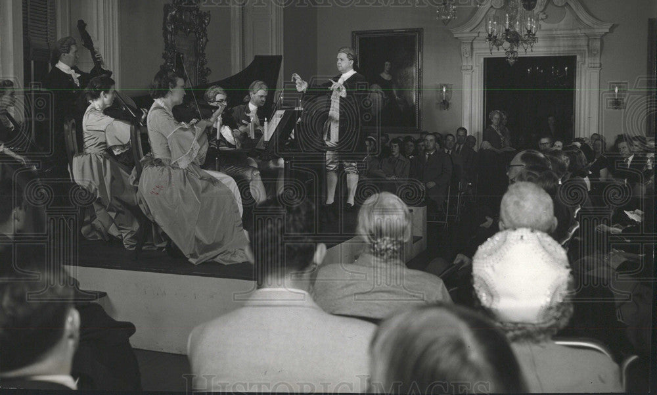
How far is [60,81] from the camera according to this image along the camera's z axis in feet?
18.4

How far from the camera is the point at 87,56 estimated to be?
23.0ft

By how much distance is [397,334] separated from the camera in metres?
1.12

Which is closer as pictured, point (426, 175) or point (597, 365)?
point (597, 365)

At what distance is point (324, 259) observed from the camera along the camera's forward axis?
14.4 ft

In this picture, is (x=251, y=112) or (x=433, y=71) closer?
(x=251, y=112)

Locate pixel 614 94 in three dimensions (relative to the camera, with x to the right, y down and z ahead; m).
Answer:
(4.40, -1.58, 10.53)

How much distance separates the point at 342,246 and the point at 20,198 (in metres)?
2.19

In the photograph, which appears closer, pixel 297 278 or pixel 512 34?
pixel 297 278

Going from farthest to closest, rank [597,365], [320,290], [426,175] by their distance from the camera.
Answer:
[426,175] → [320,290] → [597,365]

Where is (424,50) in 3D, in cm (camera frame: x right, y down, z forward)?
(159, -245, 1142)

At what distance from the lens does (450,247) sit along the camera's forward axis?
658cm

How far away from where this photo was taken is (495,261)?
227 cm

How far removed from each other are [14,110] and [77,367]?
3747 millimetres

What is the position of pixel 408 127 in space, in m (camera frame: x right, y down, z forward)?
(1.35, -1.17, 11.47)

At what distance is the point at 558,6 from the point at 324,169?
6.73 metres

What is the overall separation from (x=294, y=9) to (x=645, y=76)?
563 centimetres

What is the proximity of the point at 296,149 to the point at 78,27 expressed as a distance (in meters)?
2.47

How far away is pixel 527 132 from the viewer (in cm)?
1120

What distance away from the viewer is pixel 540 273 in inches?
87.4

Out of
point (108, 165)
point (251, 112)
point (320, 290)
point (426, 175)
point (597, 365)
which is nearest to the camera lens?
point (597, 365)

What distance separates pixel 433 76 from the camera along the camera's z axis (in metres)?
11.4

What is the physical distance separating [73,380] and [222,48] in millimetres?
8583
